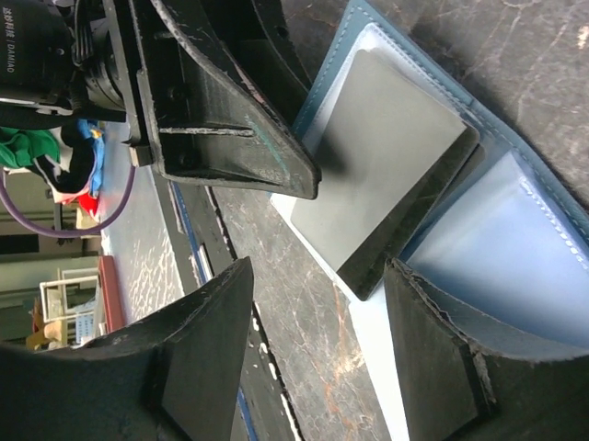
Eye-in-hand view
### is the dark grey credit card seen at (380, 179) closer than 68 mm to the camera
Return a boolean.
false

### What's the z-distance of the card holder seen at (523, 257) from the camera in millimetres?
112 mm

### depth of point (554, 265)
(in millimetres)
105 mm

